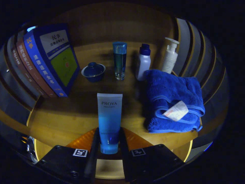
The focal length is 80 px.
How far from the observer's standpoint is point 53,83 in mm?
167

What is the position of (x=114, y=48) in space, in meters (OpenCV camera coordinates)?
(-0.016, -0.124, 0.182)

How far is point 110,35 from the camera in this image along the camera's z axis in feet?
0.71

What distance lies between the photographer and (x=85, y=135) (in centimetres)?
9.9

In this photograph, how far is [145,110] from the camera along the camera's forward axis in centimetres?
20.0

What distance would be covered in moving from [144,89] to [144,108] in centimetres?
7.3

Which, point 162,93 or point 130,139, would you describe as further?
point 162,93

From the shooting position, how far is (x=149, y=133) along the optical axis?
15.7 cm

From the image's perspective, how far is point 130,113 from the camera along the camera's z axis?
192 mm

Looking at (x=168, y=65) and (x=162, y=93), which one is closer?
(x=162, y=93)

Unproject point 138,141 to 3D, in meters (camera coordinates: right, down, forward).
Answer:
(0.022, 0.071, 0.088)

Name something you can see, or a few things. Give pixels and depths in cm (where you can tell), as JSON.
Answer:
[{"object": "blue tube", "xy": [110, 119], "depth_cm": 11.3}, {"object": "tall clear bottle", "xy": [120, 60]}, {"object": "small lidded bowl", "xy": [93, 71], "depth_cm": 22.3}, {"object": "wooden table", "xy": [59, 122], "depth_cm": 15.6}, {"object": "dark cap", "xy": [144, 51], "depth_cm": 19.3}, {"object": "pump bottle", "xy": [170, 56], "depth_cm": 20.7}]

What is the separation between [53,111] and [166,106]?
0.28 m

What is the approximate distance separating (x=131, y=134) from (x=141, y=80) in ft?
0.67

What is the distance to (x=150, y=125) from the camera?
0.14 meters

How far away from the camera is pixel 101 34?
0.690ft

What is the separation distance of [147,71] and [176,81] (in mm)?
82

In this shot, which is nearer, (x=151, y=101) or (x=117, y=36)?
(x=151, y=101)
